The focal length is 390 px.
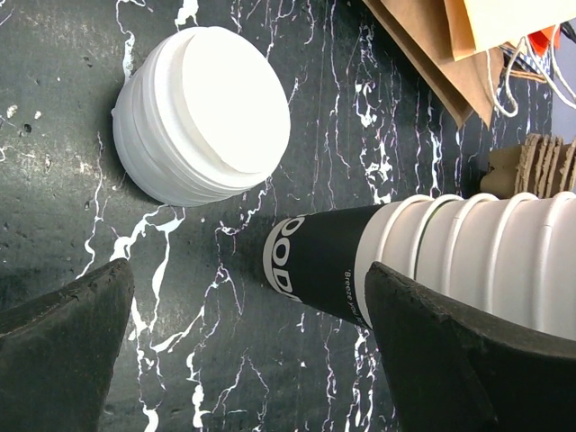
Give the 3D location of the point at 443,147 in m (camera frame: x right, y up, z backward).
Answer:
(0.180, 0.080, -0.471)

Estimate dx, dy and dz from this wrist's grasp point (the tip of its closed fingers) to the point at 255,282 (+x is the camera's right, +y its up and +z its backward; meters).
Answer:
(-0.009, -0.030, -0.137)

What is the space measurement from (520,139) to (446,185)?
0.817 feet

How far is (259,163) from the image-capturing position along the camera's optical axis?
206mm

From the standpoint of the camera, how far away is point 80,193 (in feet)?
0.667

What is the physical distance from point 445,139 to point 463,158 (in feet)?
0.164

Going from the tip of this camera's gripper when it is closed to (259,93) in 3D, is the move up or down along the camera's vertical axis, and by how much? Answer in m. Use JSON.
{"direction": "up", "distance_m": 0.086}

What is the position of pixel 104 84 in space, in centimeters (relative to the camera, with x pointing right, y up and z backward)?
(-10.4, 7.5, -21.2)

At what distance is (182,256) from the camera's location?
0.804 ft

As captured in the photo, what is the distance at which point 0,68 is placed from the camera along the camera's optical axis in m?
0.177

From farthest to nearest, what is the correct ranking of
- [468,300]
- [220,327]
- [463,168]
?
1. [463,168]
2. [220,327]
3. [468,300]

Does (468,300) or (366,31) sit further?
(366,31)

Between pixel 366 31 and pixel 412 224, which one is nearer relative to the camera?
pixel 412 224

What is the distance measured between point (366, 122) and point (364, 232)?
0.184 metres

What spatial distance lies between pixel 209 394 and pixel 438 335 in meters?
0.211

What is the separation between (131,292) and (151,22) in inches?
6.76

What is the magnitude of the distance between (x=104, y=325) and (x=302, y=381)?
9.36 inches

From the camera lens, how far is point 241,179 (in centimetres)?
20.6

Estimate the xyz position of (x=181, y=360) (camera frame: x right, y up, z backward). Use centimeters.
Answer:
(-6.9, -9.4, -24.6)

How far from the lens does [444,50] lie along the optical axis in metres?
0.382

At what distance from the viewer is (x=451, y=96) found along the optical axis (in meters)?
0.428

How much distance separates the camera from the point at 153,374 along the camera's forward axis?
0.233m

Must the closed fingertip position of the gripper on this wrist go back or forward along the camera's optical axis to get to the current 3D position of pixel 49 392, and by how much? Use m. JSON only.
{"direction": "back", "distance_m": 0.065}

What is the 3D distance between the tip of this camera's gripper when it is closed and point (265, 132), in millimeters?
90

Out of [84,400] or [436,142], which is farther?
[436,142]

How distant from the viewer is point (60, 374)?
89mm

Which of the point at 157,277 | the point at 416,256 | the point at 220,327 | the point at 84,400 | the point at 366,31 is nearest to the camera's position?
the point at 84,400
